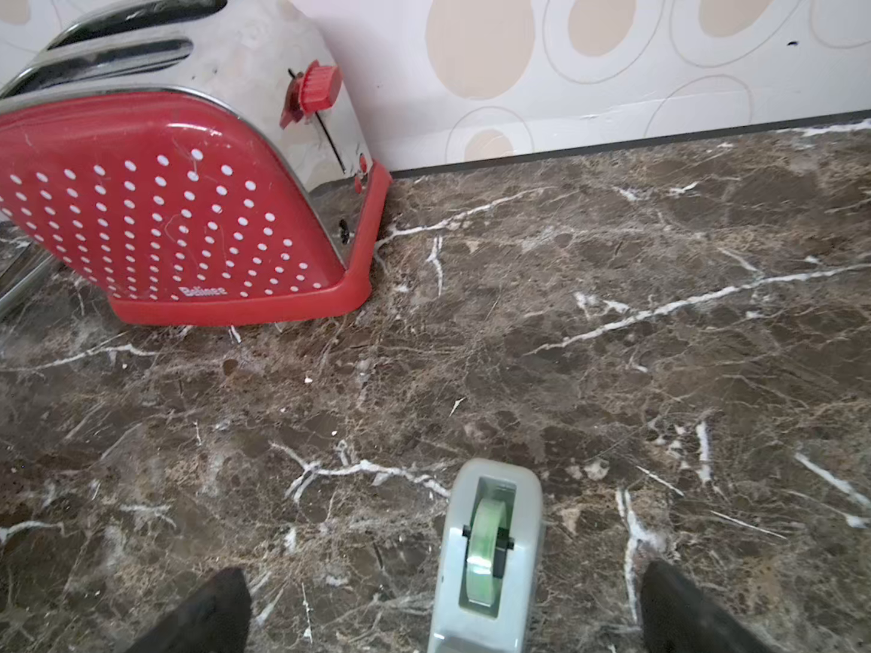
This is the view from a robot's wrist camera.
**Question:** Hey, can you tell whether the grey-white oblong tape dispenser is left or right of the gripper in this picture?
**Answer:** Right.

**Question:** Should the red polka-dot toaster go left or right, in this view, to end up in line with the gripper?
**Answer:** Right.

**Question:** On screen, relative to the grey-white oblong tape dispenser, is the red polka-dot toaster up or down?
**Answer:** Up.

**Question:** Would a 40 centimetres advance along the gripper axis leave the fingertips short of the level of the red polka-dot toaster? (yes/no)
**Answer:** No.

